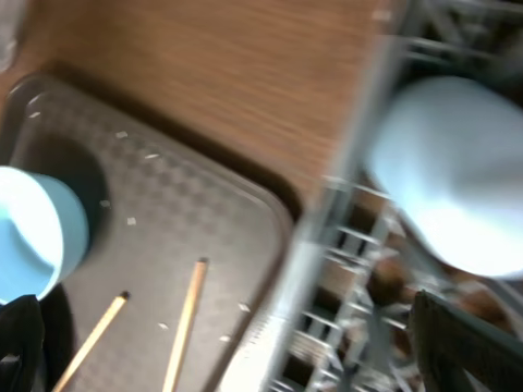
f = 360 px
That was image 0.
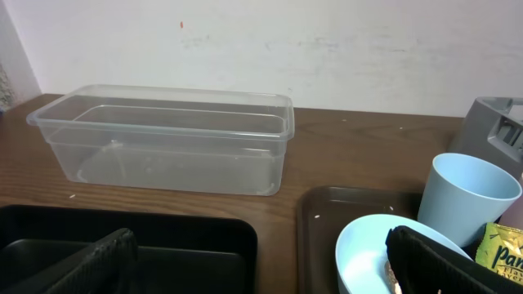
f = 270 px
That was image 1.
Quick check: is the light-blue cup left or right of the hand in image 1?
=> Right.
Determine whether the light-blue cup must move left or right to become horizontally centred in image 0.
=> Right.
